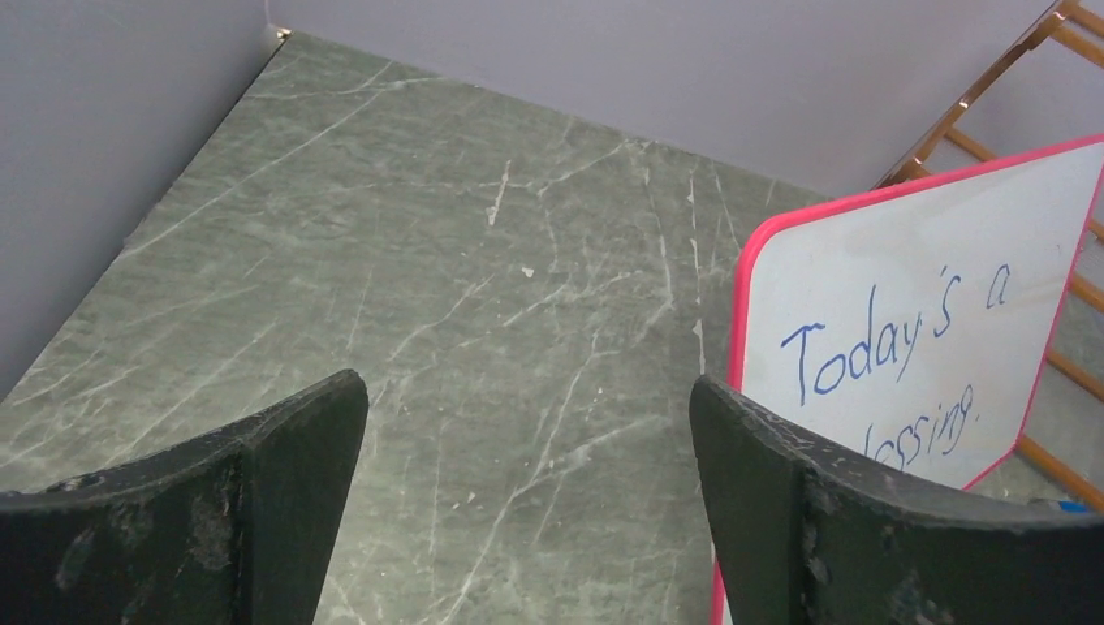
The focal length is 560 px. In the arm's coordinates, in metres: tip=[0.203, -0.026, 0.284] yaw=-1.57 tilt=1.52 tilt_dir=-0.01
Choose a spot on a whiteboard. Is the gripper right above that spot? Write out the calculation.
Whiteboard: pixel (902, 280)
Going straight down, the gripper lands at: (416, 584)
Offset right in the image ~ 0.235 m
Offset up in the image ~ 0.137 m
Image right, in the arm's axes = (cos(yaw), sin(yaw)) = (cos(-1.57), sin(-1.57)) = (0.001, -1.000)
Image up, in the arm's axes = (-sin(yaw), cos(yaw)) = (1.000, 0.001)
Move = offset right * image right + offset up * image up = 0.235 * (0.001, -1.000) + 0.137 * (1.000, 0.001) = (0.137, -0.235) m
New position = tip + move = (0.203, -0.026) + (0.137, -0.235) = (0.340, -0.261) m
Length of the move = sqrt(0.137**2 + (-0.235)**2) = 0.272 m
Lined up (within 0.02 m)? 0.272 >= 0.02, so no
